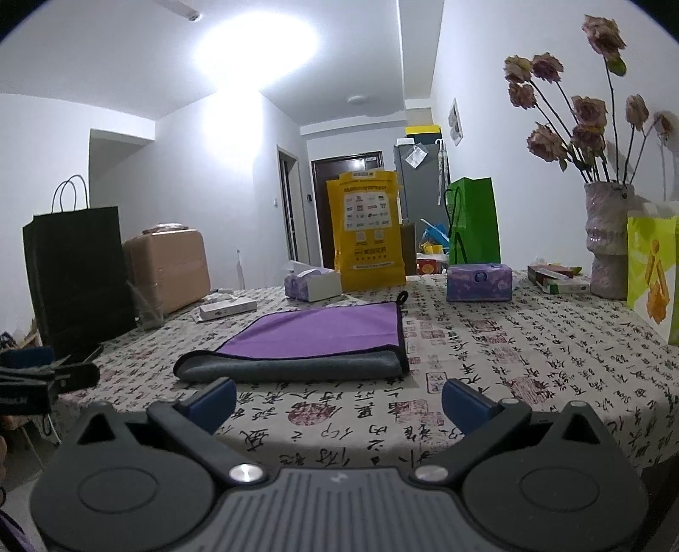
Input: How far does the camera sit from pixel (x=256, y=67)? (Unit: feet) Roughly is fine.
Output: Around 8 feet
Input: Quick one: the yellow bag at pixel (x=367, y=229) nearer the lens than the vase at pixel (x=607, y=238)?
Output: No
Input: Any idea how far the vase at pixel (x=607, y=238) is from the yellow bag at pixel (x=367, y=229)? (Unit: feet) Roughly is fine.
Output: Around 2 feet
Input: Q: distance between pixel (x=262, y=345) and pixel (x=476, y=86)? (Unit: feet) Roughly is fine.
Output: Around 6 feet
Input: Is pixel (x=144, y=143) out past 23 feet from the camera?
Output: No
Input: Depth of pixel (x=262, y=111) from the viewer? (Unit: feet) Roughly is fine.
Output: Around 11 feet
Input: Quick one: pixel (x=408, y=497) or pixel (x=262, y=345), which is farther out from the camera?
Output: Pixel (x=262, y=345)
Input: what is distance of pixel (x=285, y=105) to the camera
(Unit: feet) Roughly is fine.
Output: Around 12 feet
